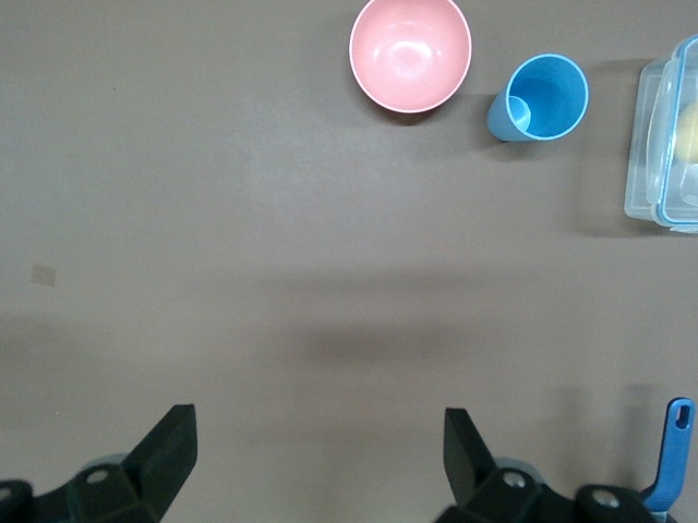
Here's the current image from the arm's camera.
Q1. I need to know: is the surface at (656,191) over 60 centimetres from the camera? Answer yes or no.
A1. no

Q2. distance camera the surface at (319,375)
(in cm)
A2. 57.4

Q3. Does the surface at (494,120) or the surface at (108,385) sit farther from the camera?
A3. surface at (108,385)

